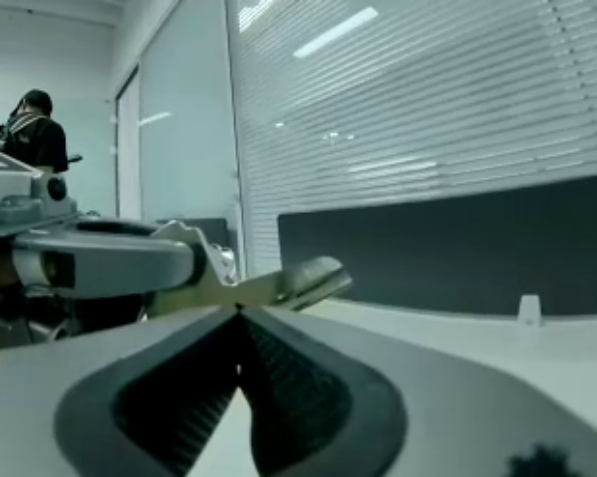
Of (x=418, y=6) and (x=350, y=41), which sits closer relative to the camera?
(x=418, y=6)

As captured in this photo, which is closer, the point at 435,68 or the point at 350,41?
the point at 435,68

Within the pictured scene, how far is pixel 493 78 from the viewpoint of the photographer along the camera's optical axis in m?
0.498

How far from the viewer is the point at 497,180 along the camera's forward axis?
54.4 centimetres

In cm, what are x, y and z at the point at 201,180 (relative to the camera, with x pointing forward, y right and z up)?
(131.4, -45.6, 26.5)

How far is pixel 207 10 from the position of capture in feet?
3.797

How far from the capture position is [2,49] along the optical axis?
1823 mm

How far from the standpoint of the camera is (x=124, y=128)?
2459mm

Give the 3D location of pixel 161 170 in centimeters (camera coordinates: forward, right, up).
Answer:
(166.9, -86.1, 40.1)

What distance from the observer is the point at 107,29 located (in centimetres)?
255.1

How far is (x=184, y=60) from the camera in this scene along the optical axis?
53.49 inches

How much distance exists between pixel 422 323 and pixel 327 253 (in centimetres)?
30.0

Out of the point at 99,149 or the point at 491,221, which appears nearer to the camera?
the point at 491,221

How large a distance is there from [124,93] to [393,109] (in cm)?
299.7

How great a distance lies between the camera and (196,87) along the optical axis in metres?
1.289

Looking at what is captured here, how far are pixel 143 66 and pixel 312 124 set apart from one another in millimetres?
1918

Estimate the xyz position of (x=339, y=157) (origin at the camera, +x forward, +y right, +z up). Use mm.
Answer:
(795, 117, 220)

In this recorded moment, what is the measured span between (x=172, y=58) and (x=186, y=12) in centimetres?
31.0

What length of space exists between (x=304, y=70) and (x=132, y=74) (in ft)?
7.721

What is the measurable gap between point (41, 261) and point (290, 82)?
92.2 cm

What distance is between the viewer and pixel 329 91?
2.538 ft

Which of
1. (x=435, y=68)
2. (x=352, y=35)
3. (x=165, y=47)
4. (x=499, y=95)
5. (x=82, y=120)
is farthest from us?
(x=82, y=120)

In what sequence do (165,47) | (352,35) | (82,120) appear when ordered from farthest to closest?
(82,120), (165,47), (352,35)
